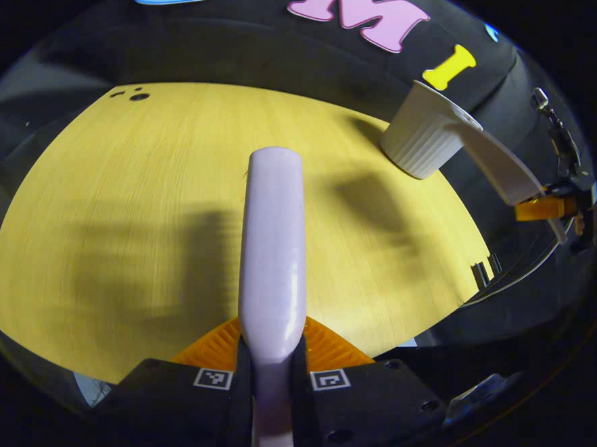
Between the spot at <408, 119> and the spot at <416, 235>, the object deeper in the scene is the spot at <408, 119>.
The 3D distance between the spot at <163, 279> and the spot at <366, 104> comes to 81 cm.
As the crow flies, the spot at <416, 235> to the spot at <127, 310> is 45 cm.
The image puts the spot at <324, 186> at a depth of 33 cm.
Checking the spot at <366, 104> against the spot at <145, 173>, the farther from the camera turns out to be the spot at <366, 104>.
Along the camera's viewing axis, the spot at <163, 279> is 18 cm out.
